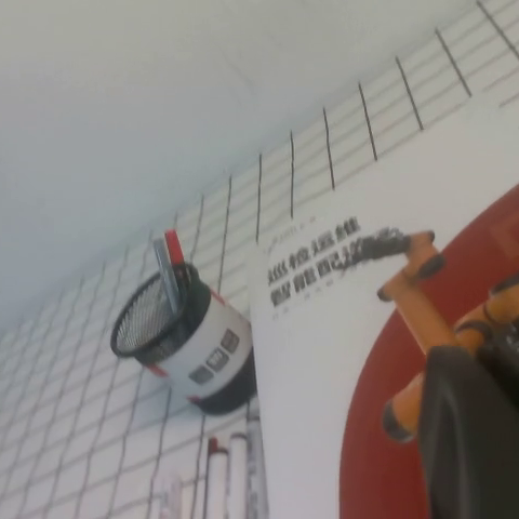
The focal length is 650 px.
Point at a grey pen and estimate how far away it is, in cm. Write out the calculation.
Pixel: (168, 276)
Opposite edges: (156, 238), (178, 312)
Size in pixels = √((178 - 156)² + (312 - 238)²) = 77 px
Actual size ≈ 6.0 cm
Distance = focal length × actual size / size in pixels = 650 × 6.0 / 77 = 50.6 cm
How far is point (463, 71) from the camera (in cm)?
60.0
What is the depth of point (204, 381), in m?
0.49
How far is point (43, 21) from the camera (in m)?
0.73
